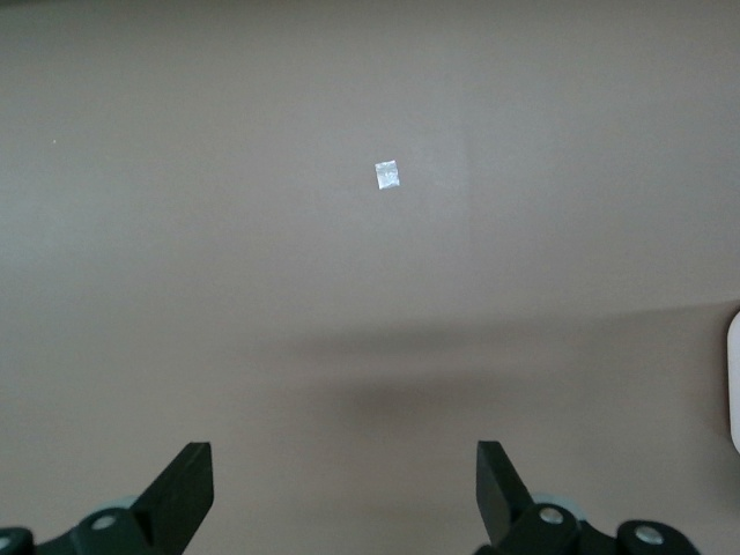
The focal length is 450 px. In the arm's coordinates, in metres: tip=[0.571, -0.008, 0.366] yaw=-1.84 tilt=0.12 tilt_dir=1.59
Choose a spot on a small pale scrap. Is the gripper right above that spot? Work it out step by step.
Small pale scrap: pixel (386, 170)
Where the gripper would land: (399, 298)
Offset right in the image ≈ -0.012 m
Offset up in the image ≈ 0.145 m
Image right, in the arm's axes = (cos(yaw), sin(yaw)) = (cos(-1.84), sin(-1.84)) = (-0.266, -0.964)
Image up, in the arm's axes = (-sin(yaw), cos(yaw)) = (0.964, -0.266)
Move = offset right × image right + offset up × image up = -0.012 × (-0.266, -0.964) + 0.145 × (0.964, -0.266) = (0.143, -0.027) m
Target = tip + move = (0.571, -0.008) + (0.143, -0.027) = (0.714, -0.035) m
Distance to move = √(0.143² + (-0.027)²) = 0.146 m
Lined up (within 0.02 m)? 0.146 ≥ 0.02, so no
